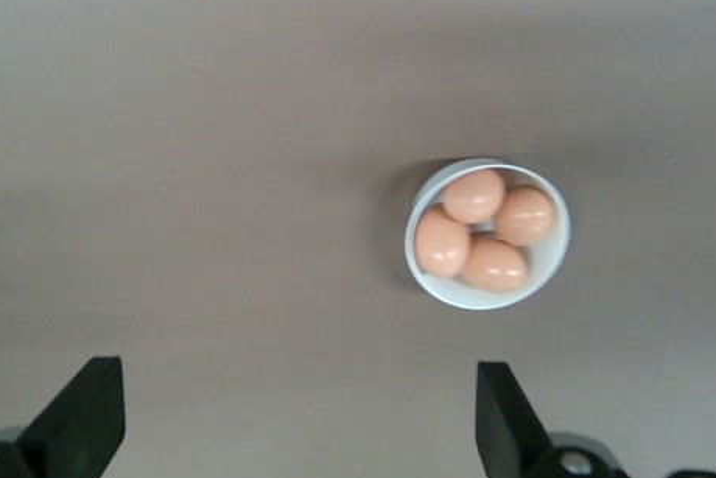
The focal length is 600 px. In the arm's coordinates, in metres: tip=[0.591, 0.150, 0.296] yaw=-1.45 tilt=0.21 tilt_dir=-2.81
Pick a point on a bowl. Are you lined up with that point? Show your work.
Bowl: pixel (544, 254)
Where the gripper would land: (307, 110)
Error right in the picture ≈ 0.176 m
Error up in the picture ≈ -0.110 m
Picture right, in the arm's axes = (cos(yaw), sin(yaw)) = (cos(-1.45), sin(-1.45)) = (0.121, -0.993)
Picture up, in the arm's axes = (-sin(yaw), cos(yaw)) = (0.993, 0.121)
Move = error right × picture right + error up × picture up = 0.176 × (0.121, -0.993) + (-0.110) × (0.993, 0.121) = (-0.088, -0.188) m
New position = tip + move = (0.591, 0.150) + (-0.088, -0.188) = (0.503, -0.038) m
Distance to move = √((-0.088)² + (-0.188)²) = 0.208 m
Lined up (within 0.02 m)? 0.208 ≥ 0.02, so no
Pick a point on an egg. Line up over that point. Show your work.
Egg: pixel (439, 237)
Where the gripper would land: (307, 110)
Error right in the picture ≈ 0.092 m
Error up in the picture ≈ -0.086 m
Picture right, in the arm's axes = (cos(yaw), sin(yaw)) = (cos(-1.45), sin(-1.45)) = (0.121, -0.993)
Picture up, in the arm's axes = (-sin(yaw), cos(yaw)) = (0.993, 0.121)
Move = error right × picture right + error up × picture up = 0.092 × (0.121, -0.993) + (-0.086) × (0.993, 0.121) = (-0.074, -0.102) m
New position = tip + move = (0.591, 0.150) + (-0.074, -0.102) = (0.517, 0.048) m
Distance to move = √((-0.074)² + (-0.102)²) = 0.126 m
Lined up before the move (within 0.02 m)? 0.126 ≥ 0.02, so no
